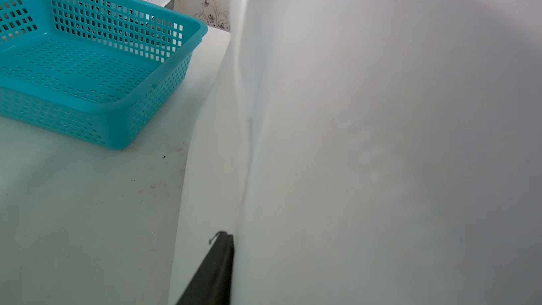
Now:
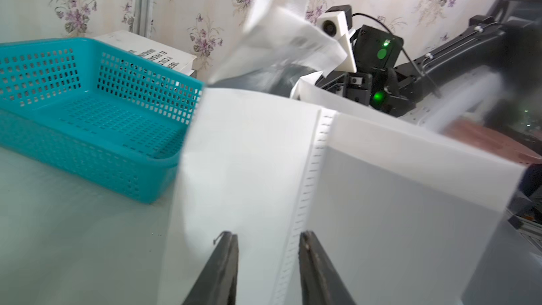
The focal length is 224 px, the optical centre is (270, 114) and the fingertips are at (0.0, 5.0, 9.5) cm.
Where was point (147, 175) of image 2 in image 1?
[103, 122]
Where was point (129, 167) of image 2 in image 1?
[78, 115]
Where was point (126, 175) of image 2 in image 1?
[81, 123]
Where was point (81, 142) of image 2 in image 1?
[19, 94]
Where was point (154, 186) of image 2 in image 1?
[117, 132]
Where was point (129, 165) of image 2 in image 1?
[78, 114]
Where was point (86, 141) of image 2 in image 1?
[25, 92]
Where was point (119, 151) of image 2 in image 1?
[63, 100]
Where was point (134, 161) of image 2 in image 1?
[79, 110]
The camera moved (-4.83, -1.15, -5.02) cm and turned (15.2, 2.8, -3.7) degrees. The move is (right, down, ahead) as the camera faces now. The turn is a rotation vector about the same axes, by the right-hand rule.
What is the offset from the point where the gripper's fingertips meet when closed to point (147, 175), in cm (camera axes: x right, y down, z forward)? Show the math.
In image 1: (103, 122)
Lens distortion: small
Without the rotation = (103, 122) rotated by (-15.2, -2.8, 3.7) degrees = (76, 173)
Shift in x = 76 − 147 = -71 px
Pixels from centre = 76 − 270 = -194 px
Depth = (focal length × move right − pixels from centre × move ahead) ÷ shift = (224 × (-4.83) − (-194) × (-5.02)) ÷ (-71) = (-1081.92 − 973.88) ÷ (-71) = -2055.8 ÷ (-71) = 29.0 cm
Right of the camera ≈ -15.9 cm
Down from the camera ≈ 7.4 cm
Offset = (right, down, depth) − fingertips = (-15.9, 7.4, 29.0) − (0.0, 5.0, 9.5) = (-15.9, 2.4, 19.5) cm
Between the fingers? no
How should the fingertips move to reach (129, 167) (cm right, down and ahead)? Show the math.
In image 1: (78, 115)
Lens distortion: small
Without the rotation = (78, 115) rotated by (-15.2, -2.8, 3.7) degrees = (50, 163)
Shift in x = 50 − 129 = -79 px
Pixels from centre = 50 − 270 = -220 px
Depth = (focal length × move right − pixels from centre × move ahead) ÷ shift = (224 × (-4.83) − (-220) × (-5.02)) ÷ (-79) = (-1081.92 − 1104.4) ÷ (-79) = -2186.32 ÷ (-79) = 27.7 cm
Right of the camera ≈ -17.5 cm
Down from the camera ≈ 6.1 cm
Offset = (right, down, depth) − fingertips = (-17.5, 6.1, 27.7) − (0.0, 5.0, 9.5) = (-17.5, 1.1, 18.2) cm
Between the fingers? no
